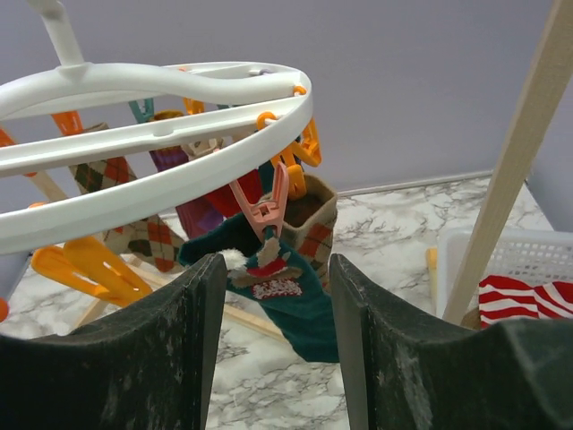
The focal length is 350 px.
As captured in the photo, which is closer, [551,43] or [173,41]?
[551,43]

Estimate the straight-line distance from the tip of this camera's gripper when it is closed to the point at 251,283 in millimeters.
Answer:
102

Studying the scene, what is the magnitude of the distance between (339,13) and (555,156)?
1.590 ft

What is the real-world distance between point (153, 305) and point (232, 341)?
0.546 m

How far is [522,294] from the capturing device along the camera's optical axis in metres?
0.519

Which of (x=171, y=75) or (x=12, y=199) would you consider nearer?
(x=171, y=75)

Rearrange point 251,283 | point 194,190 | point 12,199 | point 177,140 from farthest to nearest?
point 12,199 > point 251,283 > point 177,140 > point 194,190

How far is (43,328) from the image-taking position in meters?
0.687

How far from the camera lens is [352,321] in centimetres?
9.3

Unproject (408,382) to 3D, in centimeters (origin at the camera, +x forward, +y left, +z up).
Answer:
(5.4, -1.9, -2.6)

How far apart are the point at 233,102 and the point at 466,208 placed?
0.582m

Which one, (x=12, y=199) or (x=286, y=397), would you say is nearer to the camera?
(x=286, y=397)

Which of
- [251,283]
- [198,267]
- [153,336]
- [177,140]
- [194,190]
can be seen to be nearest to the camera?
[153,336]

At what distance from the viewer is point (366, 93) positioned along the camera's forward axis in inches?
24.31

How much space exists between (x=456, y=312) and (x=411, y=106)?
18.25 inches

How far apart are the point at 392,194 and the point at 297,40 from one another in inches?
14.61

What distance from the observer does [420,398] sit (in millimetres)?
54

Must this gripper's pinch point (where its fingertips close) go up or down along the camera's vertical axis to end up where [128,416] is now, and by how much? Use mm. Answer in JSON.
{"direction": "down", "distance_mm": 18}

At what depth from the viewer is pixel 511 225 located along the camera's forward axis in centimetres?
64.7

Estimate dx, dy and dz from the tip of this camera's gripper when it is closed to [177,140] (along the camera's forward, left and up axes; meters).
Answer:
(0.054, 0.059, 0.064)

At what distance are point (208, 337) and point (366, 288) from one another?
0.055 m

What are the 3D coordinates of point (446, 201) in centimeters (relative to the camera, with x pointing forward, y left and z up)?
(71.3, -32.1, 3.4)

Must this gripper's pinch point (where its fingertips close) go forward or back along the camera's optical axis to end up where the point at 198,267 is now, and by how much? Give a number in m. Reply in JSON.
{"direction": "back", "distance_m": 0.023}

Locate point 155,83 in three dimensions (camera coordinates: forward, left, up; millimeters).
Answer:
(252, 97, 97)

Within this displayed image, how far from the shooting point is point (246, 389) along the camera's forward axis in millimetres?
543

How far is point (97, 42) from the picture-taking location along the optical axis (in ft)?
1.760

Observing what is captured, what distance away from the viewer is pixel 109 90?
0.805 feet
